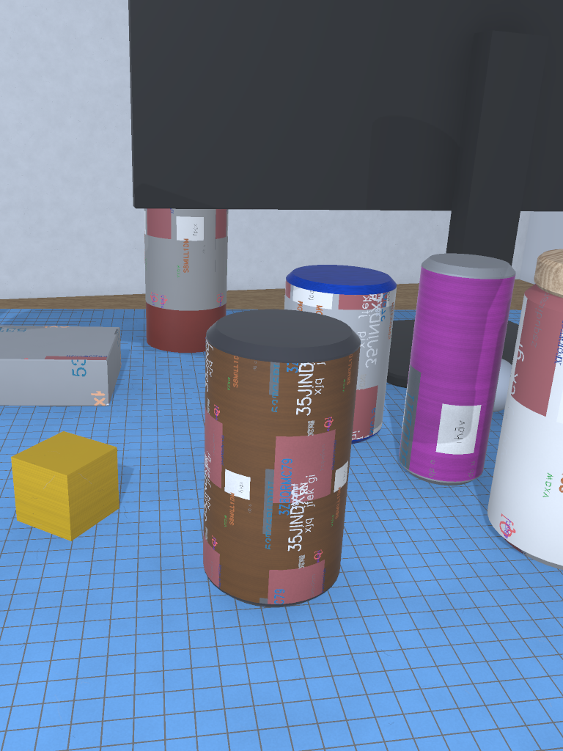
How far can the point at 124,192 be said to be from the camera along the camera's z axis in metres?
3.520

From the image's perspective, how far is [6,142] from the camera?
325.7 centimetres

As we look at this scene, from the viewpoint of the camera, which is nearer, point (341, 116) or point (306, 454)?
point (306, 454)

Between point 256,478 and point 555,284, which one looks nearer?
point 256,478

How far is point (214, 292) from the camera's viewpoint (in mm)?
636

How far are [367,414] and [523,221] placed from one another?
4.374m

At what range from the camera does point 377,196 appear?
598 mm

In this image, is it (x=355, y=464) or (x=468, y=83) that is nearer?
(x=355, y=464)

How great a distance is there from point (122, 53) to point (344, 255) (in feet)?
5.224

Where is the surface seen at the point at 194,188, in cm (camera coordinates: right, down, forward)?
(-6.8, -14.6, 54.3)

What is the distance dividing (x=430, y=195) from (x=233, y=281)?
3.319 meters

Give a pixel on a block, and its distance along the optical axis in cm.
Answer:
(65, 484), 34.2 cm

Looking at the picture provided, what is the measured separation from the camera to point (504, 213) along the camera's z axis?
2.019 ft

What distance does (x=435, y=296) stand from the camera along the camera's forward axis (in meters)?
0.393

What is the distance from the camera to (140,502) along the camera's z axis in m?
0.391

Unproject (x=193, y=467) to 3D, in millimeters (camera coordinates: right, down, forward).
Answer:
(-54, 57, 433)

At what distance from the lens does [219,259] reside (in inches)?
24.82

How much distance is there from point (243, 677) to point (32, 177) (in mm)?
3459
